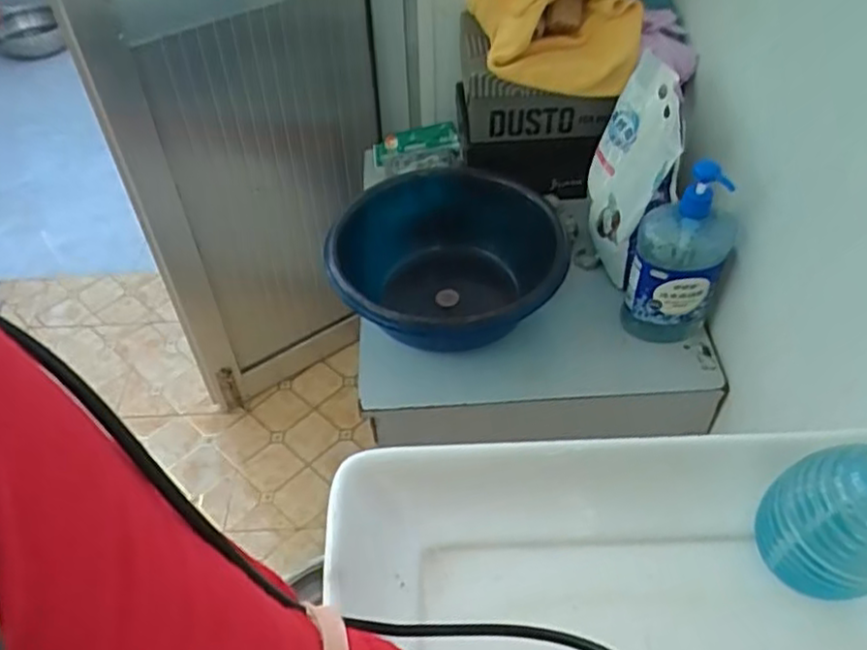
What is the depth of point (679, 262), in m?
0.894
